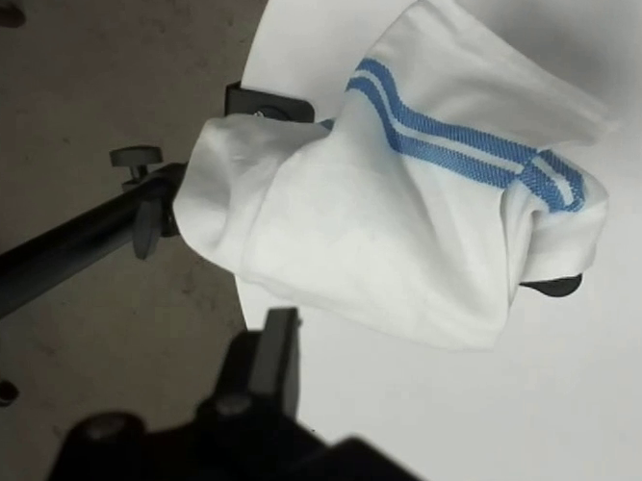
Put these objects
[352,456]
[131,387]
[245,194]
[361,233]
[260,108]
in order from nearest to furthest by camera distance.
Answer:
[352,456] < [361,233] < [245,194] < [260,108] < [131,387]

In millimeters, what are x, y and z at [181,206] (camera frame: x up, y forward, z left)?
(20, 423, 82)

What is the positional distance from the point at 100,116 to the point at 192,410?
767 millimetres

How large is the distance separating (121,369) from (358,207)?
166.1 cm

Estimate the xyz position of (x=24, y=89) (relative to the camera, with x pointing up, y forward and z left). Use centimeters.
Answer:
(36.4, 175.6, 71.5)

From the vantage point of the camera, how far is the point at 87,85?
1681 mm

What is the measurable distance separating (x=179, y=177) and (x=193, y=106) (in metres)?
1.152

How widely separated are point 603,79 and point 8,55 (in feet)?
5.161

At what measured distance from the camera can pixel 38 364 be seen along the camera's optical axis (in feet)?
6.530

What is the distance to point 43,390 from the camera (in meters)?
2.021

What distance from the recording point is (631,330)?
0.589 meters

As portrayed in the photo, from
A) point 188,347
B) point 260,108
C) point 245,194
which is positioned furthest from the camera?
point 188,347

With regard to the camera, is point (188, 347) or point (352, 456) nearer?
point (352, 456)

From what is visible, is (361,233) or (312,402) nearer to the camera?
(361,233)

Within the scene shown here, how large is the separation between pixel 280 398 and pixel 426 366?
1.870 ft

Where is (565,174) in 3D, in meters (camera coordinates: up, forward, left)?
(0.028, 0.298, -0.105)

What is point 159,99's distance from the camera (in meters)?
1.620

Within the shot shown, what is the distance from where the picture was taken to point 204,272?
5.503 feet

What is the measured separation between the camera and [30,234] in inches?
75.45

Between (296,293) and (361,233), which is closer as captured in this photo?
(361,233)

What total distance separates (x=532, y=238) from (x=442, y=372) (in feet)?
1.236

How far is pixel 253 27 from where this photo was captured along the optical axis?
4.805 feet

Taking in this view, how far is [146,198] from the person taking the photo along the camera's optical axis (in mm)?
457
